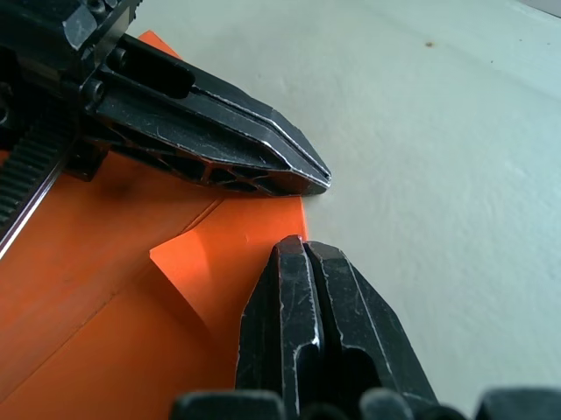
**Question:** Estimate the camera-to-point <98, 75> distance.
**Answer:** 8.8 cm.

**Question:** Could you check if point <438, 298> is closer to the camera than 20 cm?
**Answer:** Yes.

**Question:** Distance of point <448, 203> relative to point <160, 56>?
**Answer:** 10.2 cm.

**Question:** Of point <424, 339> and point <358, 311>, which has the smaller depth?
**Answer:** Point <358, 311>.

